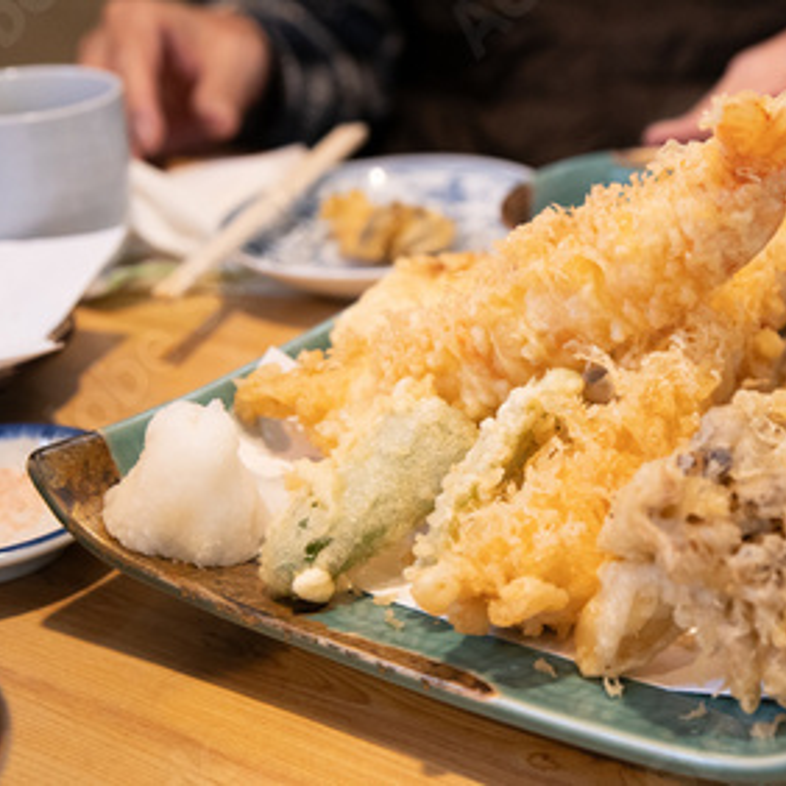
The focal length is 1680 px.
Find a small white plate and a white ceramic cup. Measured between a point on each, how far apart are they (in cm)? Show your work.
Small white plate: pixel (383, 185), depth ≈ 71.9 cm
White ceramic cup: pixel (26, 151), depth ≈ 61.1 cm
Gap in the image plane ≈ 11.9 cm
Depth gap = 71.9 - 61.1 = 10.8 cm
Distance = √(gap in the image plane² + depth gap²) = √(11.9² + 10.8²) = 16.1 cm
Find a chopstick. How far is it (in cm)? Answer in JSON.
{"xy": [263, 210], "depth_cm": 66.1}
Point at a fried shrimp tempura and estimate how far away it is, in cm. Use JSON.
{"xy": [583, 271], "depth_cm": 44.3}
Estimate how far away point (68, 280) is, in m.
0.574
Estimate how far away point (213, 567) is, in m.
0.450
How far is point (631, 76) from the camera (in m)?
0.799
